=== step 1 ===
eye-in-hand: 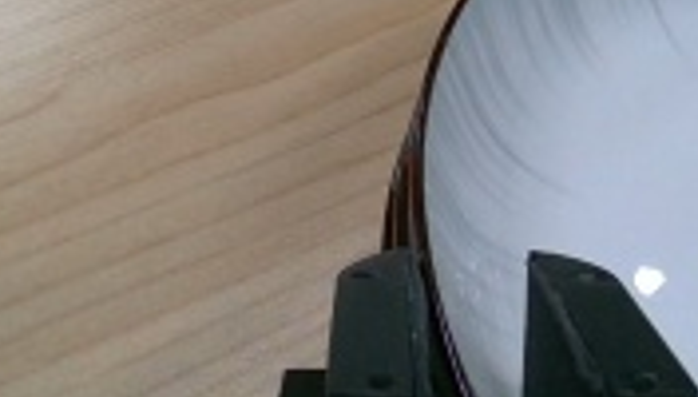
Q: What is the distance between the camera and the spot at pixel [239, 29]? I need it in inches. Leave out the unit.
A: 7.9
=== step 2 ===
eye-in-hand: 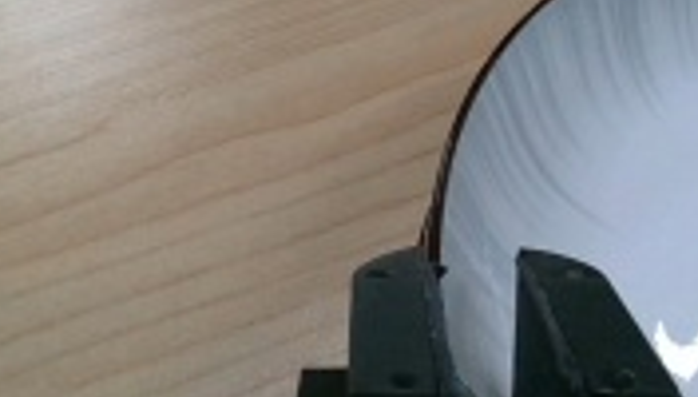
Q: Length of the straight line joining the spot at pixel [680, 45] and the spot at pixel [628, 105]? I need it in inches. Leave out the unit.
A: 0.7
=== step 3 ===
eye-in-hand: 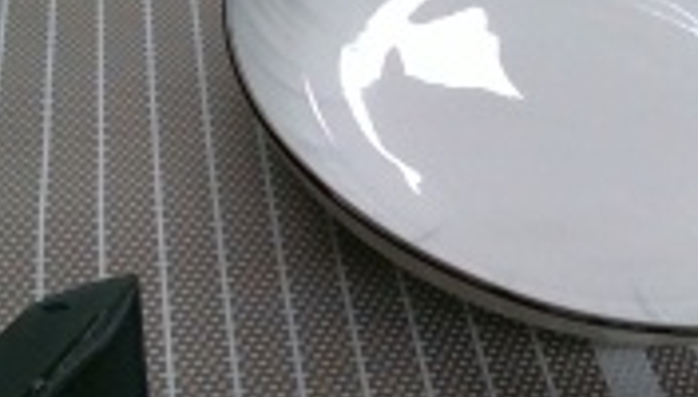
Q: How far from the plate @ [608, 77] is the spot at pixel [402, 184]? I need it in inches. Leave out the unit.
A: 3.0
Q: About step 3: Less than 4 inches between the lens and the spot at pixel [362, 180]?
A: no
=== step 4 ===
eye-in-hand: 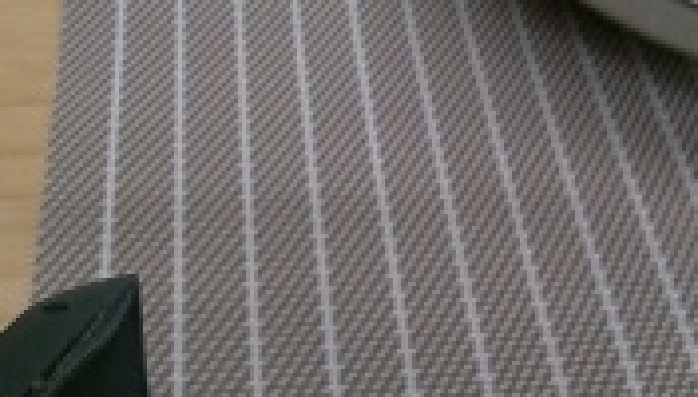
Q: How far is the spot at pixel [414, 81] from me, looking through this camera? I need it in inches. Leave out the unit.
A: 7.4
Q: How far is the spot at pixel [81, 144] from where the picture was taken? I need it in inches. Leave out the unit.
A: 6.8
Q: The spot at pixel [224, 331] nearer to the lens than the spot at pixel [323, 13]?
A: yes
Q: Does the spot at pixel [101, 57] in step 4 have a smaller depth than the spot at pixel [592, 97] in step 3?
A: yes
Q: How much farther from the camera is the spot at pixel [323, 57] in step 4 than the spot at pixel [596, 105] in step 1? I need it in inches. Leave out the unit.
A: 1.4
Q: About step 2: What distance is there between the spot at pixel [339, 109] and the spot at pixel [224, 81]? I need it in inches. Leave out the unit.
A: 1.0
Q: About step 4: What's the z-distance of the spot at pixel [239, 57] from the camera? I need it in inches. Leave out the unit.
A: 7.5
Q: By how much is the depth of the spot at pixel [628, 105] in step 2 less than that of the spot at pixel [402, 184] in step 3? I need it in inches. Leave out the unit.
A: 1.9
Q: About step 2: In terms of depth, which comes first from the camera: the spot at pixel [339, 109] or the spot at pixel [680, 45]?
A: spot at pixel [680, 45]
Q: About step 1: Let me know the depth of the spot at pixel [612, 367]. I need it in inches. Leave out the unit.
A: 2.9
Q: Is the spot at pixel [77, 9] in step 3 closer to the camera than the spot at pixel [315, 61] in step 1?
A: no
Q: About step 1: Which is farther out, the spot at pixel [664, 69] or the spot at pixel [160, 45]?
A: spot at pixel [160, 45]
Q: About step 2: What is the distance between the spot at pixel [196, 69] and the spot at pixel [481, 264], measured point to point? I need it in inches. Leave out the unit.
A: 4.0
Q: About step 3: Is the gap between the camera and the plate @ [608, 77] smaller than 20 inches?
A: yes
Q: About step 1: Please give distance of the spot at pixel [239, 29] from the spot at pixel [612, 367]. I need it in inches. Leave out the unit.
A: 5.7
